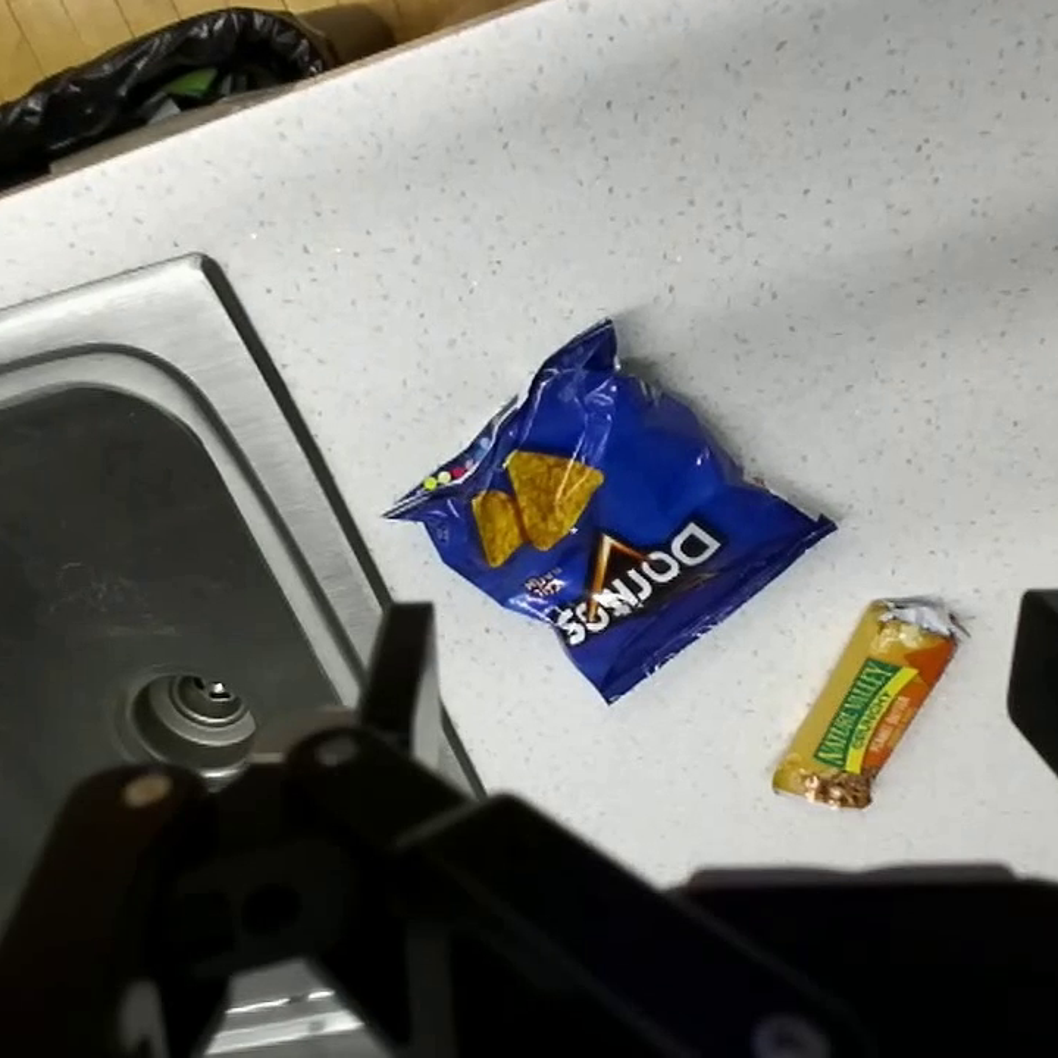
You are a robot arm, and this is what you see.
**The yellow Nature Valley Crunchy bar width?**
4.3 centimeters

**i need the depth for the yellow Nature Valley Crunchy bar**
50.6 centimeters

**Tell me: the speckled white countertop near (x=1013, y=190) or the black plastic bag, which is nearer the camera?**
the speckled white countertop

